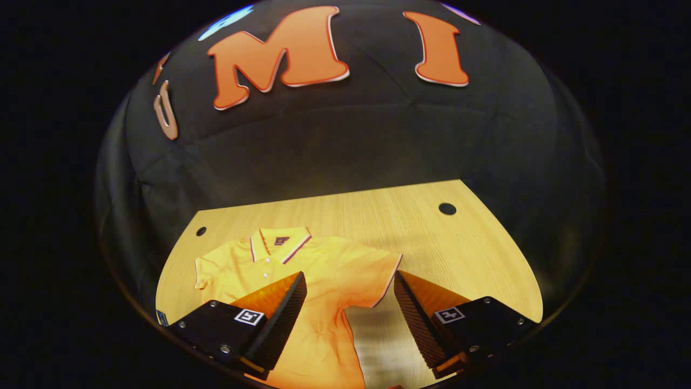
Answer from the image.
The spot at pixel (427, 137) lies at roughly 0.405m from the camera.
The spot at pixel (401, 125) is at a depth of 0.382m.
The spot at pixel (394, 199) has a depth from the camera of 0.503m.
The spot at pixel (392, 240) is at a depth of 0.376m.
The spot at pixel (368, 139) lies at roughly 0.412m from the camera.
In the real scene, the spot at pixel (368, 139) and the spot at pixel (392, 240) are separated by 0.283m, point to point.
